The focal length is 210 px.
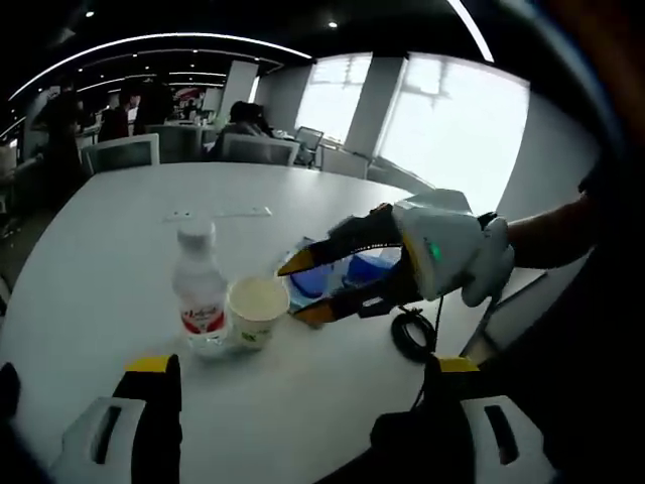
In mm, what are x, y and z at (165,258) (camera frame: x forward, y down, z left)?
(358, 3, 299)

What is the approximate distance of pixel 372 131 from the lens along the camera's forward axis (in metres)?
2.727

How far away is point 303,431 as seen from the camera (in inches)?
7.73

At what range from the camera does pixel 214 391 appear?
0.684ft

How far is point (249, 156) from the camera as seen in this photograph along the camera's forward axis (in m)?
1.154

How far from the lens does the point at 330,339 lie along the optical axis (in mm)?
316

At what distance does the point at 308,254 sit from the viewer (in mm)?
201

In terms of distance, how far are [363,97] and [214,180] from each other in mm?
3221

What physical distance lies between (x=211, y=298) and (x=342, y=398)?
21.0 centimetres

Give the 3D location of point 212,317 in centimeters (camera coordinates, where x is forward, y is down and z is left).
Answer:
(19.8, 6.2, 10.5)

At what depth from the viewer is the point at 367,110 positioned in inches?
105.86

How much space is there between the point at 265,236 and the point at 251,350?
285 mm

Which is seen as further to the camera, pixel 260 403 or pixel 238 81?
pixel 238 81

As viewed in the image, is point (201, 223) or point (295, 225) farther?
point (295, 225)

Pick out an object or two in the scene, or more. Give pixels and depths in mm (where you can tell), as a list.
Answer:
- cup (256,310): 239 mm
- white table (121,232)
- water bottle (200,292)

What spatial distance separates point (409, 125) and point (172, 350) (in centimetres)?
314.3

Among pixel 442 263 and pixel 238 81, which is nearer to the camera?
pixel 442 263

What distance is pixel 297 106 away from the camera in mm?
3972
